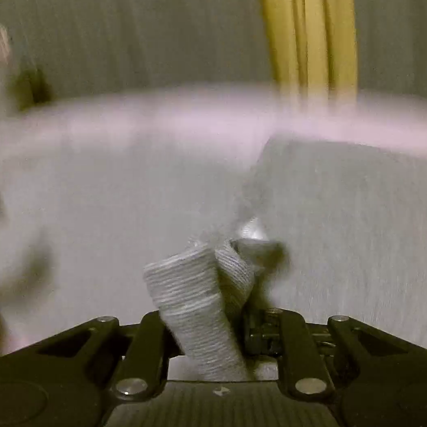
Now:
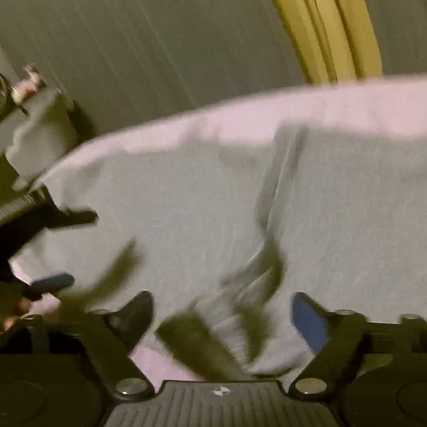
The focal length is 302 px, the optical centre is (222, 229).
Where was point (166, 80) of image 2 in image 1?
[134, 69]
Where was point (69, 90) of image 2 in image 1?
[39, 66]
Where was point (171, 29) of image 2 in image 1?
[151, 17]
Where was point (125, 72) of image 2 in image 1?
[95, 53]
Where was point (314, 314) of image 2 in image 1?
on the gripper
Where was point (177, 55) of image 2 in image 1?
[151, 45]
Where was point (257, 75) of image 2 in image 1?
[227, 79]
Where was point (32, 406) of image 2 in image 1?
on the gripper
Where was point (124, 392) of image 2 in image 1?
on the gripper
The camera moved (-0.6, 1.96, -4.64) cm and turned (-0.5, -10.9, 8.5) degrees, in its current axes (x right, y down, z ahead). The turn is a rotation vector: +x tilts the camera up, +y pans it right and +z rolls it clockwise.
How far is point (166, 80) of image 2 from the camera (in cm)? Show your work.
Match in image 1: (134, 69)
Lens distortion: too large to triangulate
Depth ≈ 124.4 cm
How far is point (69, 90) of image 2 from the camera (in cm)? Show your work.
Match in image 1: (39, 66)
Lens distortion: too large to triangulate
Depth ≈ 150.0 cm
